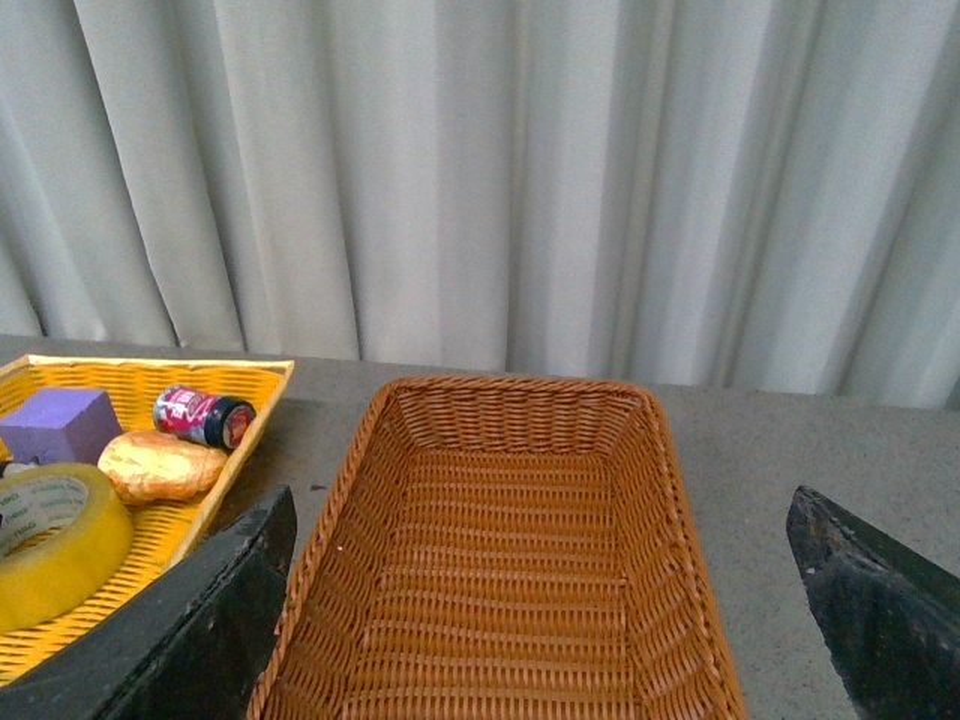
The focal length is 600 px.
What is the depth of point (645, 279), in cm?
65.6
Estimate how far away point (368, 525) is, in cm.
42.4
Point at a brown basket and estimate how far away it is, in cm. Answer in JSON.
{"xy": [509, 387], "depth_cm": 52.2}
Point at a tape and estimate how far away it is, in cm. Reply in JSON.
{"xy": [54, 546], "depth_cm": 38.9}
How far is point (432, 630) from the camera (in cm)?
37.8
